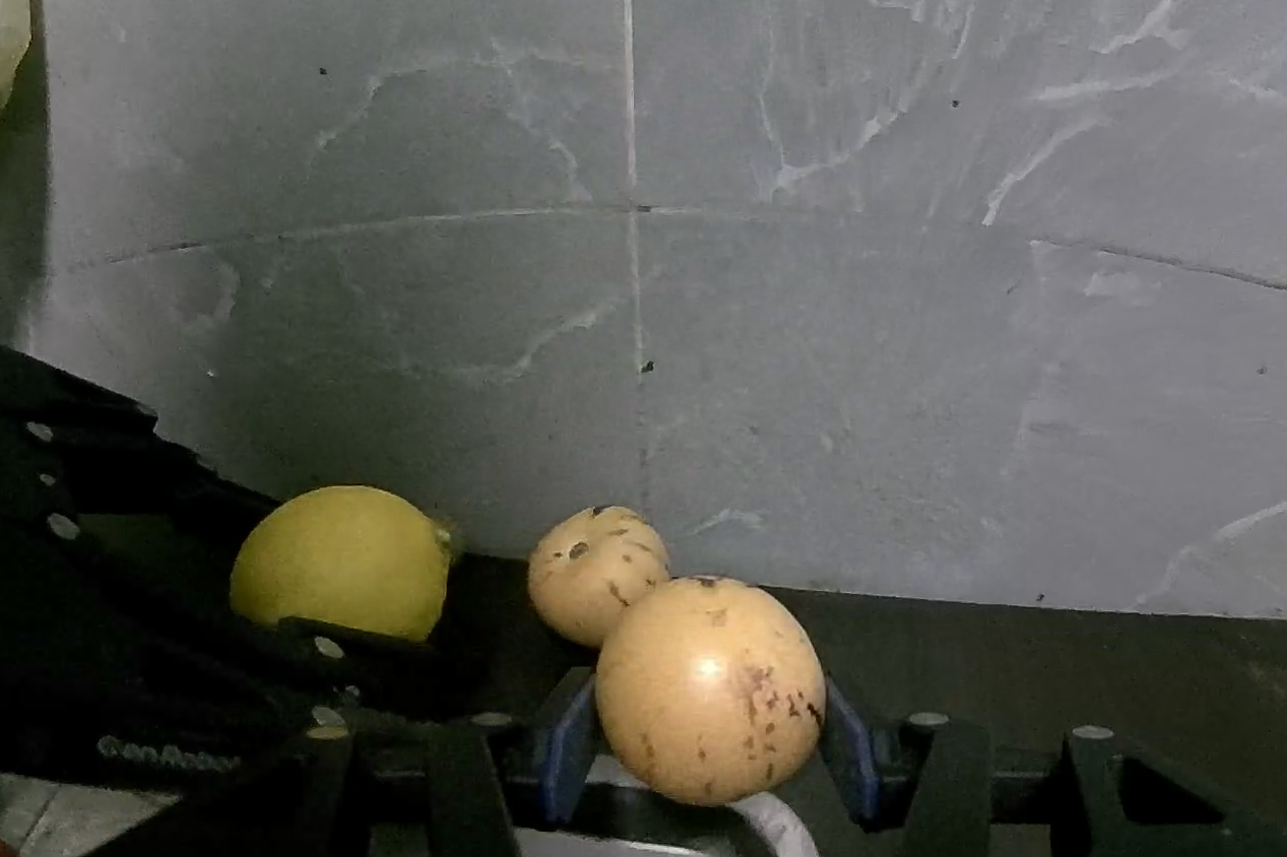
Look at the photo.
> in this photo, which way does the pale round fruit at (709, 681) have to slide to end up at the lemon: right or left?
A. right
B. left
B
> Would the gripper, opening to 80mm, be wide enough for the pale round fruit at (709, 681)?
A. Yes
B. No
A
